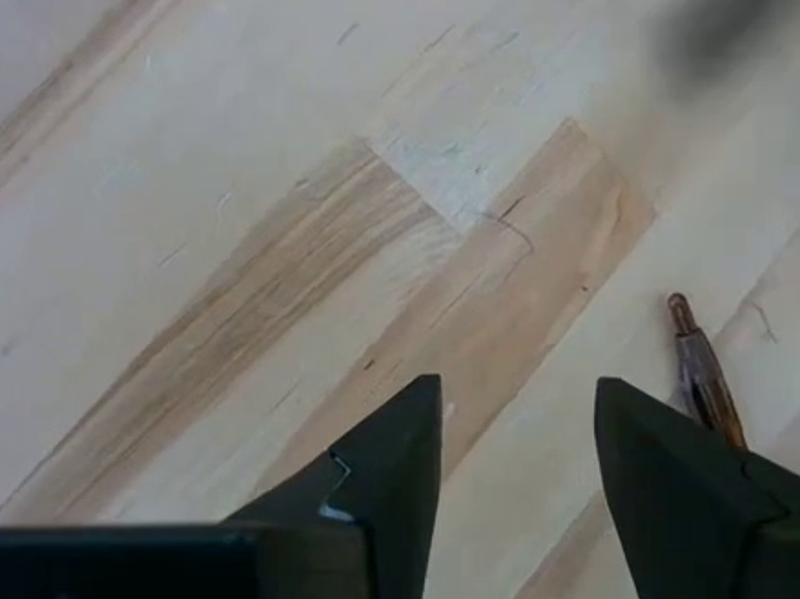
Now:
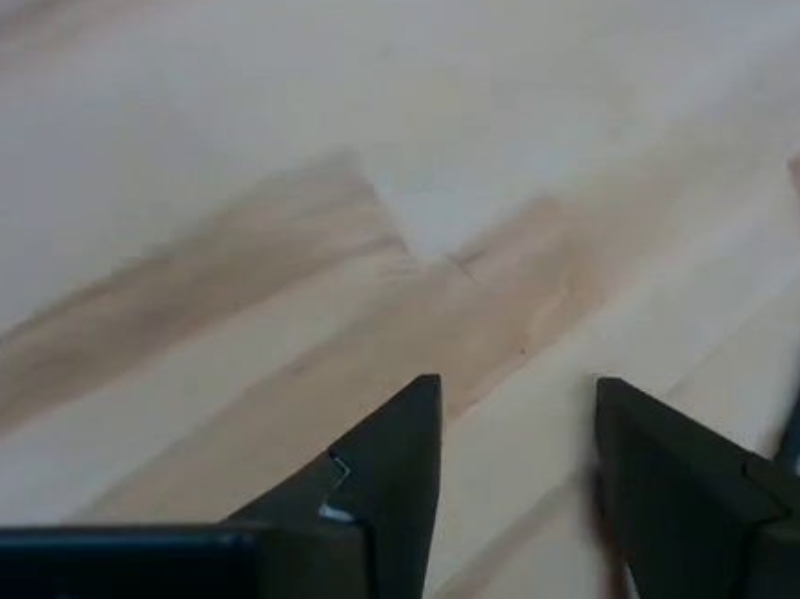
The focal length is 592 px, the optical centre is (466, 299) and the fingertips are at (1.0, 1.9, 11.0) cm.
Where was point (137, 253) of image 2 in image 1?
[198, 286]
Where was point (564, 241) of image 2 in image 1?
[600, 165]
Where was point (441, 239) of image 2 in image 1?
[473, 198]
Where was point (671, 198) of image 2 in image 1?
[703, 89]
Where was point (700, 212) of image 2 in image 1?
[739, 94]
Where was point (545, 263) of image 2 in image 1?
[586, 193]
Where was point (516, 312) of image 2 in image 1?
[567, 250]
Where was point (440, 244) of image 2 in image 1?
[473, 204]
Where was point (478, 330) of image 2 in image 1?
[533, 279]
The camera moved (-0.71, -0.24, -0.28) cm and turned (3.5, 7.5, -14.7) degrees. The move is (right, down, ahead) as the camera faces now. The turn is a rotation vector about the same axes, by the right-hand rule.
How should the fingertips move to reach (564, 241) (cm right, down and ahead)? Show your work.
Match in image 1: (600, 165)
Lens distortion: small
With the camera's turn undone = (600, 165) rotated by (-3.5, -7.5, 14.7) degrees = (544, 232)
Parallax in x = 544 - 564 = -20 px
Pixels from centre = 544 - 466 = 78 px
Depth = (focal length × move right - pixels from centre × move ahead) / parallax = (592 × (-0.71) - 78 × (-0.28)) / (-20) = (-420.32 - (-21.84)) / (-20) = -398.48 / (-20) = 19.9 cm
Right of the camera = (x - centre x) × depth / focal length = (564 - 466) × 19.9 / 592 = 3.3 cm
Down from the camera = (y - centre y) × depth / focal length = (241 - 299) × 19.9 / 592 = -1.9 cm
From the fingertips = (right, down, depth) - fingertips = (3.3, -1.9, 19.9) - (1.0, 1.9, 11.0) = (2.3, -3.8, 8.9) cm
Is that point where the fingertips would close? no
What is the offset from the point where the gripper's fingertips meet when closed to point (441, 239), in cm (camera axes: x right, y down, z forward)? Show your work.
Match in image 1: (473, 198)
Lens distortion: small
With the camera's turn undone = (473, 198) rotated by (-3.5, -7.5, 14.7) degrees = (417, 229)
Parallax in x = 417 - 441 = -24 px
Pixels from centre = 417 - 466 = -49 px
Depth = (focal length × move right - pixels from centre × move ahead) / parallax = (592 × (-0.71) - (-49) × (-0.28)) / (-24) = (-420.32 - 13.72) / (-24) = -434.04 / (-24) = 18.1 cm
Right of the camera = (x - centre x) × depth / focal length = (441 - 466) × 18.1 / 592 = -0.8 cm
Down from the camera = (y - centre y) × depth / focal length = (239 - 299) × 18.1 / 592 = -1.8 cm
From the fingertips = (right, down, depth) - fingertips = (-0.8, -1.8, 18.1) - (1.0, 1.9, 11.0) = (-1.8, -3.7, 7.1) cm
Is that point where the fingertips would close? no
